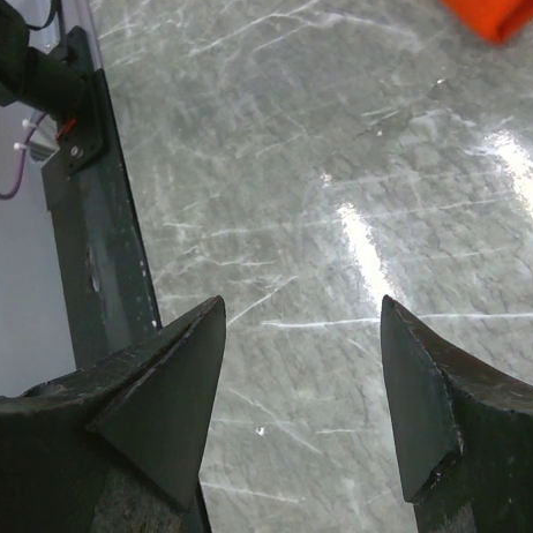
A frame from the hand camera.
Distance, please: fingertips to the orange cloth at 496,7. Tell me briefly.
Looks like 26.2 centimetres.

